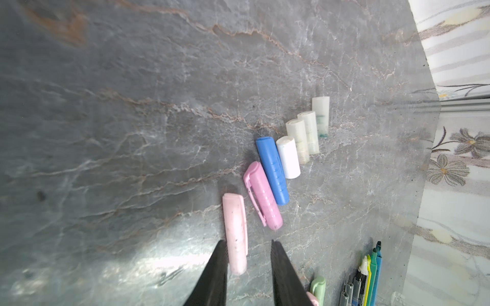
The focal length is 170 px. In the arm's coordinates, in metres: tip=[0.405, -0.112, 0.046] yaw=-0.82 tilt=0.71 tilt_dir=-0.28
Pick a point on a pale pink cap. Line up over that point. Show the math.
Pale pink cap: pixel (235, 232)
Spot straight below the gripper: (223, 225)
Error right in the picture ≈ 0.007 m
Error up in the picture ≈ -0.005 m
Picture right, in the arm's axes = (cos(yaw), sin(yaw)) = (cos(-0.82), sin(-0.82)) = (0.682, -0.731)
Picture up, in the arm's axes = (-sin(yaw), cos(yaw)) = (0.731, 0.682)
Move = error right · picture right + error up · picture up = 0.007 · (0.682, -0.731) + (-0.005) · (0.731, 0.682) = (0.001, -0.009) m
New position = tip + move = (0.405, -0.112) + (0.001, -0.009) = (0.406, -0.121) m
Distance to move = √(0.001² + (-0.009)²) = 0.009 m
Lined up to begin with (within 0.02 m)? 0.009 < 0.02, so yes
